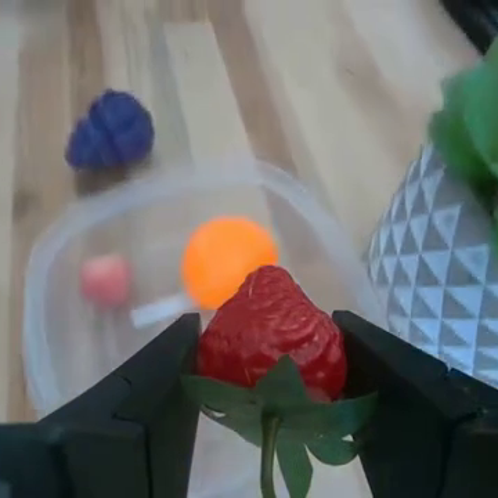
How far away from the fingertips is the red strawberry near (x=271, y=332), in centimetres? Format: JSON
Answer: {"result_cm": 2.4}
